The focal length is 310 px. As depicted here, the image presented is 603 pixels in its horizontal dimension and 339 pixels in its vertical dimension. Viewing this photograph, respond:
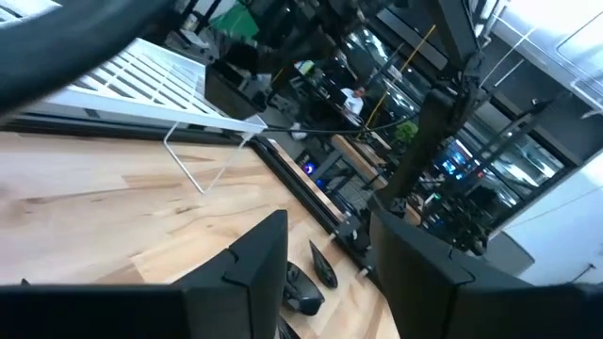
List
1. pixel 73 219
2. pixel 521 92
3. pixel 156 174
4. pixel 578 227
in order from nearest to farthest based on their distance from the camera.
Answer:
pixel 73 219, pixel 156 174, pixel 578 227, pixel 521 92

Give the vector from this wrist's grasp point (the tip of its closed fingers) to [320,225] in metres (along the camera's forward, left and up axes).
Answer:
(0.628, -0.032, -0.108)

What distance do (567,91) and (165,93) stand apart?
14.369ft

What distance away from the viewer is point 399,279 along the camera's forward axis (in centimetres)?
8.2

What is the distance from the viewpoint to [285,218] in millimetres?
98

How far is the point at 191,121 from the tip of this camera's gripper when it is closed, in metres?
0.273

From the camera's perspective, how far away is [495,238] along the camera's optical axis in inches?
123.07

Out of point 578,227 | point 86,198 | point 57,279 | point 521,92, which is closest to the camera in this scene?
point 57,279

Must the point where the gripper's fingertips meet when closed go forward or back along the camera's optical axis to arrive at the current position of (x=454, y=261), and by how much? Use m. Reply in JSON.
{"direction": "back", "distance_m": 0.042}

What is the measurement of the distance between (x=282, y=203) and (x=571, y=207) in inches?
146.62

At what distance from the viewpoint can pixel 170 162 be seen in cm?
50.7

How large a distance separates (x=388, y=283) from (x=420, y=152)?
0.573 meters

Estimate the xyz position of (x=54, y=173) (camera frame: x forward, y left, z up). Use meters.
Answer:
(0.339, 0.280, -0.001)

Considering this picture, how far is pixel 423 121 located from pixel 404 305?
565 mm

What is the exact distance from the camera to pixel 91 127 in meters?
0.423

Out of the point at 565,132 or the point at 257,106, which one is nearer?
the point at 257,106

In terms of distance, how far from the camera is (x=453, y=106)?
546 mm

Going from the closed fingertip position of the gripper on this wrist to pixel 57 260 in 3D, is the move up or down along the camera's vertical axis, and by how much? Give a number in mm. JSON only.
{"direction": "down", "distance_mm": 61}

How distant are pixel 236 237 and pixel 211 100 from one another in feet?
0.703

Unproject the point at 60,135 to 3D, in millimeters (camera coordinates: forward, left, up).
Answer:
(386, 310, 48)

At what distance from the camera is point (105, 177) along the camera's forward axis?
0.386m

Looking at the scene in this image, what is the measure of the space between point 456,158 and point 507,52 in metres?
1.629

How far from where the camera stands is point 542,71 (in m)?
3.485

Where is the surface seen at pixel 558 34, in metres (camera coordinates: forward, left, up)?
(3.251, -2.745, 1.491)

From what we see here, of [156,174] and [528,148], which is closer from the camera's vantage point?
[156,174]

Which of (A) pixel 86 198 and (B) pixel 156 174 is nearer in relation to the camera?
(A) pixel 86 198

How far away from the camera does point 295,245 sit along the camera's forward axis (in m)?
0.586
